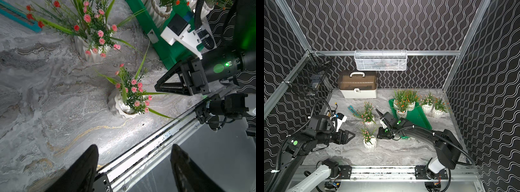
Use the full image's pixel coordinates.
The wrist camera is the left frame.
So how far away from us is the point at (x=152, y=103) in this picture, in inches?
Approximately 15.1 inches.
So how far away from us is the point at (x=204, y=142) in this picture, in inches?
Approximately 17.9 inches.
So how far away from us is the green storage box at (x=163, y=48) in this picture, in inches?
Approximately 14.8 inches.
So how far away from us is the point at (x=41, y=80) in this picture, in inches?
Approximately 11.0 inches.
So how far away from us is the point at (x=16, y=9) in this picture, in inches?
Approximately 10.6 inches.
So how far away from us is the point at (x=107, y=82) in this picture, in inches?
Approximately 13.2 inches.
